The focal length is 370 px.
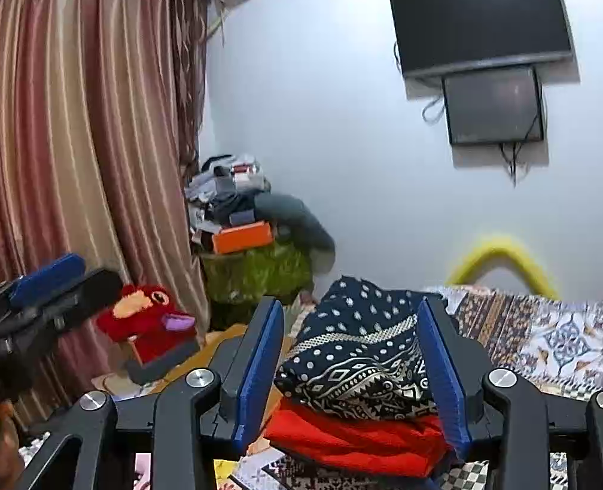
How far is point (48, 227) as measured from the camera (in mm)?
1401

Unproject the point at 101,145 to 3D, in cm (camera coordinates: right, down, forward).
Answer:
(-100.5, -46.8, 159.9)

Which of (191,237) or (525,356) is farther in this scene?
(191,237)

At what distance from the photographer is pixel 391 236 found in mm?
1689

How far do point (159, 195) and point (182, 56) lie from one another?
2.835 feet

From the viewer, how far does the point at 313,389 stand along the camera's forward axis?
0.356m

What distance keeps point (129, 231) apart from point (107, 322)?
67.6cm

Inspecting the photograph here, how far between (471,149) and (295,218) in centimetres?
86.2

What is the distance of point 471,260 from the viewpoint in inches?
57.04

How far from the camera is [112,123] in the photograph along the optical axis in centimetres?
159.4

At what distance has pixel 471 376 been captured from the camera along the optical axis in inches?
3.04

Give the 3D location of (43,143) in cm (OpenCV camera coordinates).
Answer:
(-120.3, -42.9, 135.2)

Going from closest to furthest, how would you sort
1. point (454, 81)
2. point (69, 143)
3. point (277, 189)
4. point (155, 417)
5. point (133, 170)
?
1. point (155, 417)
2. point (454, 81)
3. point (69, 143)
4. point (133, 170)
5. point (277, 189)

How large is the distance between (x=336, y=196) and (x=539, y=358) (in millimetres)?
1342

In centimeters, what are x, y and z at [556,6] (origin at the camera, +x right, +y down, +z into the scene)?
(90.6, -86.6, 89.4)

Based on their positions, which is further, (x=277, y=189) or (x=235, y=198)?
(x=277, y=189)

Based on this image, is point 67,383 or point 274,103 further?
point 274,103

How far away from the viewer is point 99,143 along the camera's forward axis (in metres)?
1.597

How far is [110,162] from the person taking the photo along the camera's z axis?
161.3 cm

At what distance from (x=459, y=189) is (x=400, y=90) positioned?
50.0cm

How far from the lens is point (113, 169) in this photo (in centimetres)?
161.8

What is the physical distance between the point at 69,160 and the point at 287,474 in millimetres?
1585

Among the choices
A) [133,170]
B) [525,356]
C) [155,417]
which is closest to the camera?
[155,417]
